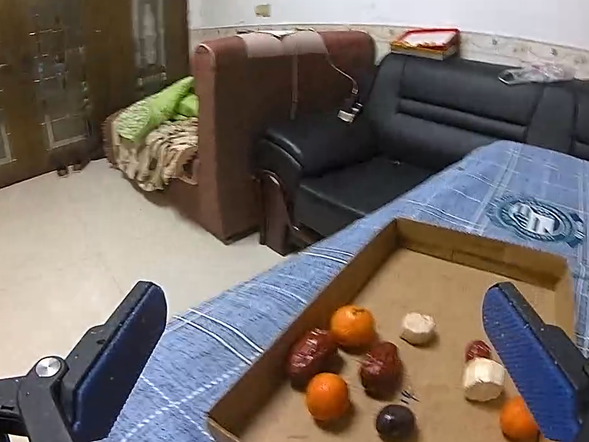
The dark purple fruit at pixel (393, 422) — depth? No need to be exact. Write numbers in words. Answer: twenty centimetres
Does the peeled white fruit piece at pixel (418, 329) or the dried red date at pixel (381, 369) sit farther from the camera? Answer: the peeled white fruit piece
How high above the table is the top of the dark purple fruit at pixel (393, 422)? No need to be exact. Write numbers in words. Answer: two centimetres
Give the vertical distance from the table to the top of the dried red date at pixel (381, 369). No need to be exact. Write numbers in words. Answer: two centimetres
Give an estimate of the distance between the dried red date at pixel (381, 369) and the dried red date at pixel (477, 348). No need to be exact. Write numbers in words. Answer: eight centimetres
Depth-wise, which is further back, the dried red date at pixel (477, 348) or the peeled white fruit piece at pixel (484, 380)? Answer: the dried red date
